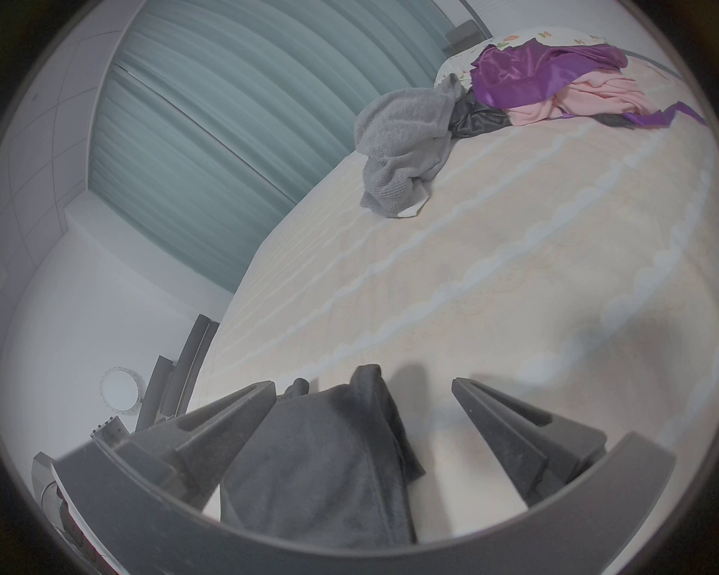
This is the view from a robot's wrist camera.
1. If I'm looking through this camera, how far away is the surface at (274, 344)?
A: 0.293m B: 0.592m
A
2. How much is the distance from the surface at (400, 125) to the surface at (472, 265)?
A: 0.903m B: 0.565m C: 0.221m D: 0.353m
C
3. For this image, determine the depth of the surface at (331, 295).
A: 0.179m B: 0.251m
B
